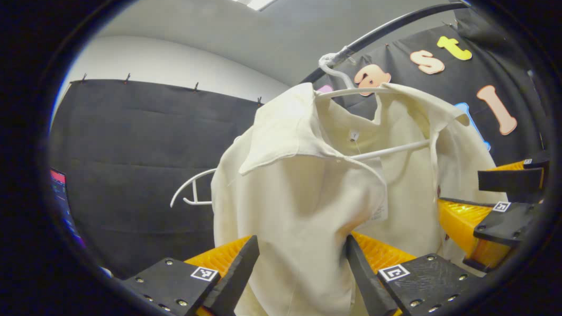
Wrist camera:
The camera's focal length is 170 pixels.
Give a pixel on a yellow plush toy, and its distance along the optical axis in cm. No yellow plush toy in view, so I can't say.
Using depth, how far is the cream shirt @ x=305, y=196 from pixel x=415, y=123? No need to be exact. 18 cm
